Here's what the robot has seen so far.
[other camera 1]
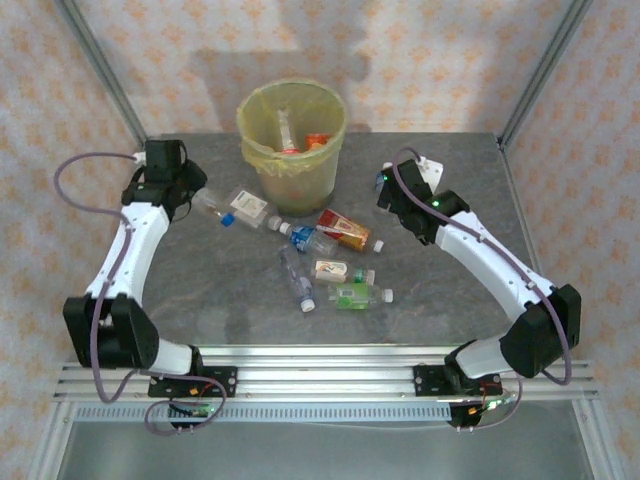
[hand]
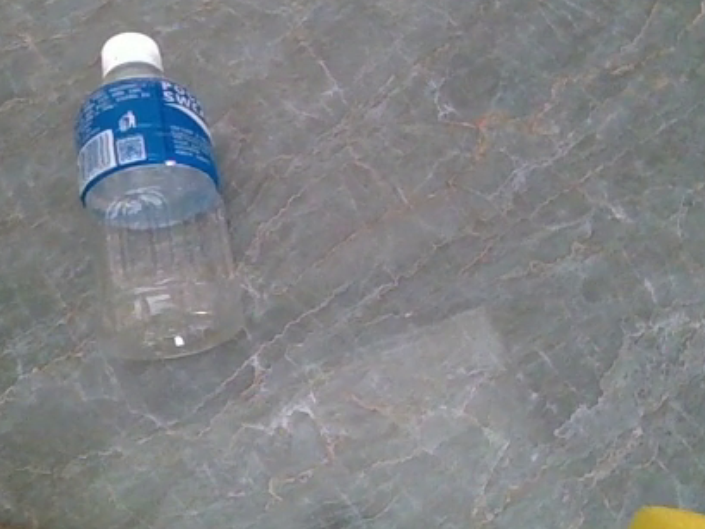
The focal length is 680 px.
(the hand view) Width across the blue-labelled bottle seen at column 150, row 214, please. around 61 millimetres
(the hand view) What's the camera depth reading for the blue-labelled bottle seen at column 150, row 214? around 282 millimetres
